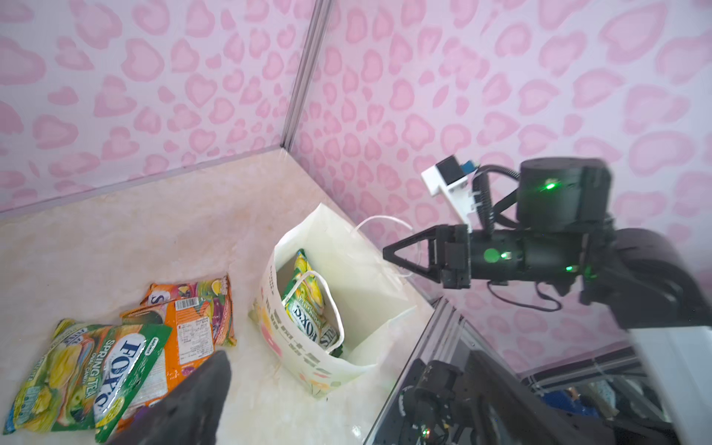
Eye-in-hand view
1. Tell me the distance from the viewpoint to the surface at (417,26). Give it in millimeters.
Close to 559 mm.
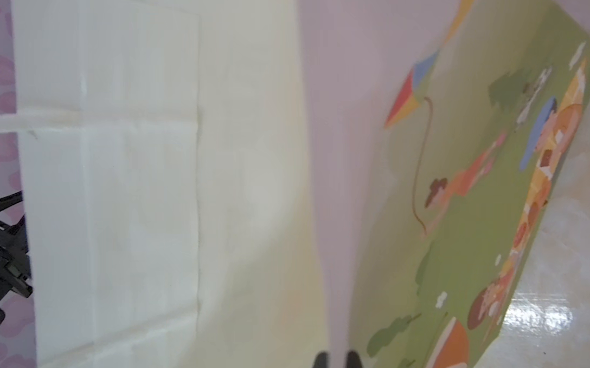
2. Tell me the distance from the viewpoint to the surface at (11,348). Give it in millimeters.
Close to 767 mm.
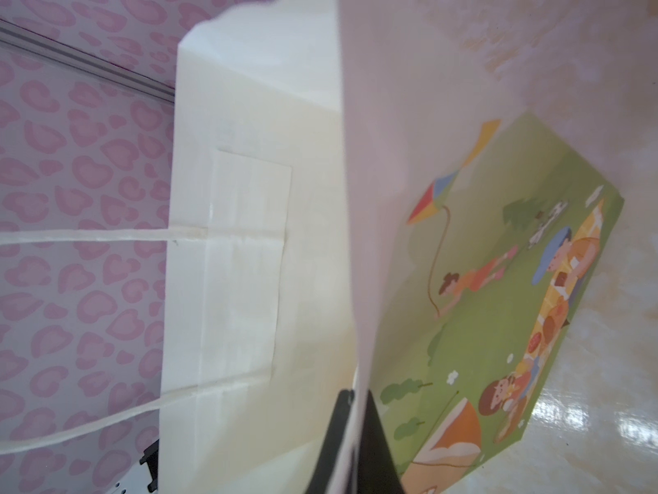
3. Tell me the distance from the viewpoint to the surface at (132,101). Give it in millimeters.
Close to 769 mm.
